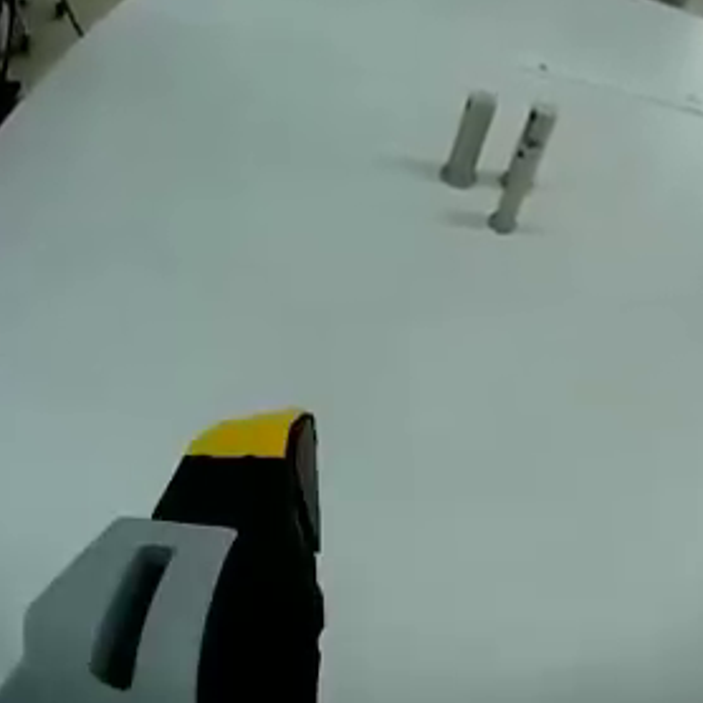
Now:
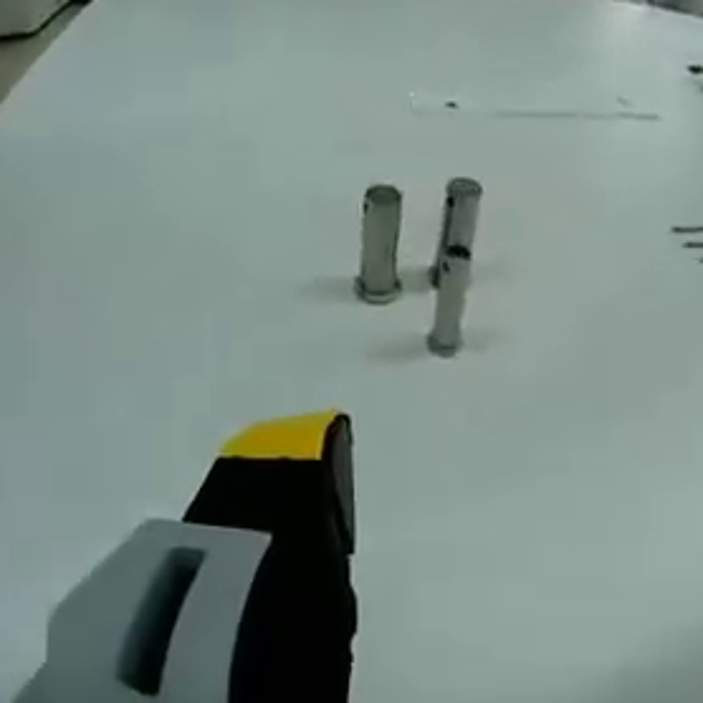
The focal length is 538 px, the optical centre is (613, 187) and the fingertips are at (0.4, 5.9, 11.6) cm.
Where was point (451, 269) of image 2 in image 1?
[520, 164]
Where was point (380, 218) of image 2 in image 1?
[476, 117]
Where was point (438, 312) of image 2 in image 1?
[502, 201]
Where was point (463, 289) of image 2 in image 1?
[525, 187]
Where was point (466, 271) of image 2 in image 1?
[531, 172]
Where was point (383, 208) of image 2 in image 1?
[480, 110]
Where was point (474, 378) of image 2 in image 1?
[522, 258]
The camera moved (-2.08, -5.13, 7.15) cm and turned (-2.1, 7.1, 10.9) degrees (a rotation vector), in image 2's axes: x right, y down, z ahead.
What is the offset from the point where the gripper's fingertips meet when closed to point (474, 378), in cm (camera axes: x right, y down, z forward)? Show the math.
Same point in image 1: (522, 258)
Lens distortion: too large to triangulate
Depth ≈ 25.1 cm
Right of the camera ≈ -7.0 cm
Down from the camera ≈ 9.5 cm
Offset = (right, down, depth) − fingertips = (-7.0, 9.5, 25.1) − (0.4, 5.9, 11.6) = (-7.4, 3.6, 13.5) cm
Between the fingers? no
